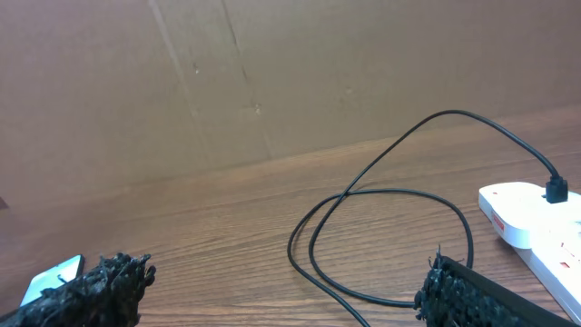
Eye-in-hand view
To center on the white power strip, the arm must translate right.
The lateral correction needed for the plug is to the right.
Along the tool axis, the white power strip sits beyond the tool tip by 140 mm.
